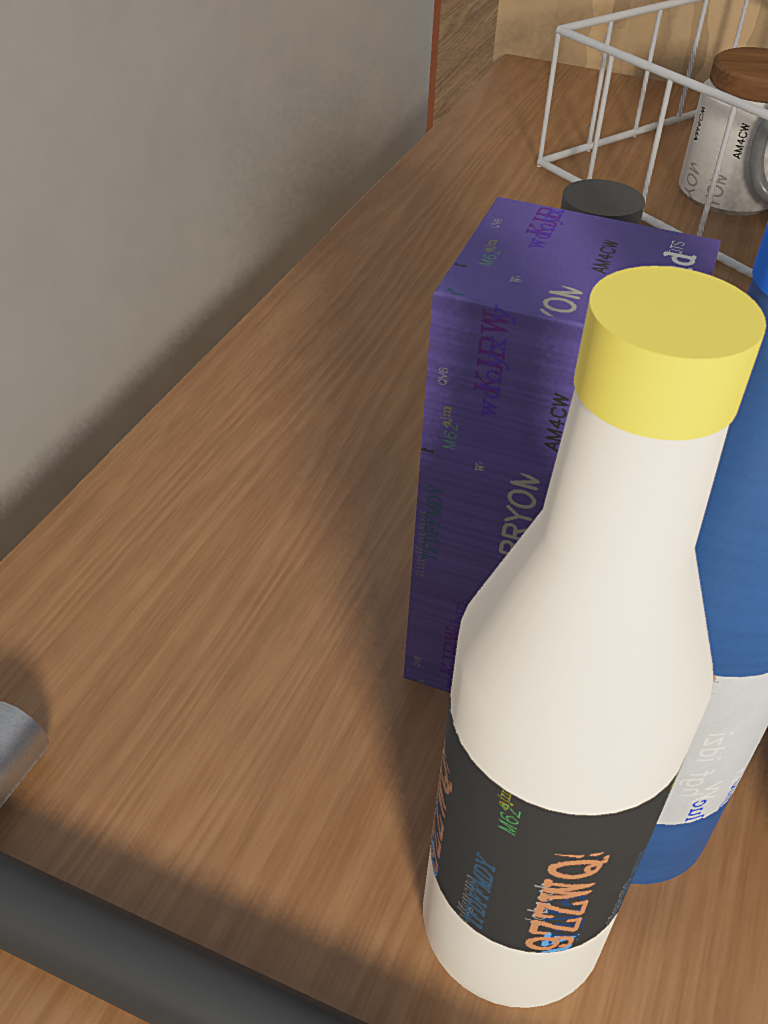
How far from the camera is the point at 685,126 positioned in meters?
0.824

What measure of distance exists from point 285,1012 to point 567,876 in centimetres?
9.4

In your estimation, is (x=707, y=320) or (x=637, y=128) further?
(x=637, y=128)

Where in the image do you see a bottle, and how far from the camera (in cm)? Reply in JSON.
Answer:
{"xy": [588, 647], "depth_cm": 20.3}

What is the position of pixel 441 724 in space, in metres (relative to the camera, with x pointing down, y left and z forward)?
(0.082, -0.022, 0.383)

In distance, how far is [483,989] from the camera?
0.305 meters

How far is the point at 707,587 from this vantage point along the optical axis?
0.244 metres

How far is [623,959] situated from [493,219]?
240mm

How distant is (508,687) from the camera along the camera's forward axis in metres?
0.216

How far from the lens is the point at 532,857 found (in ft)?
0.805

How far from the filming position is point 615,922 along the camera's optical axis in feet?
1.077

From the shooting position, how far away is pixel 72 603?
0.422 metres

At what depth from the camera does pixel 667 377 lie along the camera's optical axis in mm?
164

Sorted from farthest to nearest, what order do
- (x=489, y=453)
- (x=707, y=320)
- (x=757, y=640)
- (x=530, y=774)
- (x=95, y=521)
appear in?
(x=95, y=521) → (x=489, y=453) → (x=757, y=640) → (x=530, y=774) → (x=707, y=320)

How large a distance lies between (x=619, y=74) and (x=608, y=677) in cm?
84.5

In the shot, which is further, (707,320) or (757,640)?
(757,640)

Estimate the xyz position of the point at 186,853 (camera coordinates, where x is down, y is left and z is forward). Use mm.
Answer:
(118, 68, 341)

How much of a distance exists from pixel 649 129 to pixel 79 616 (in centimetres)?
63.2
